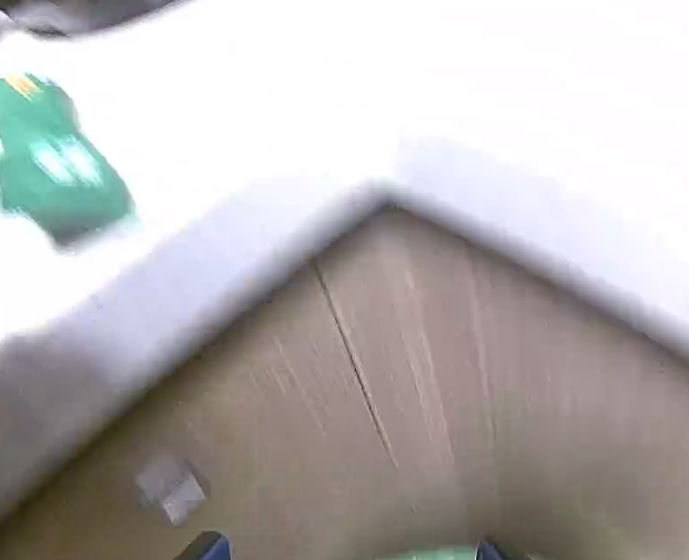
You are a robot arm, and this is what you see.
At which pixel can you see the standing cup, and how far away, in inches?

This image doesn't seem to have a standing cup in it.

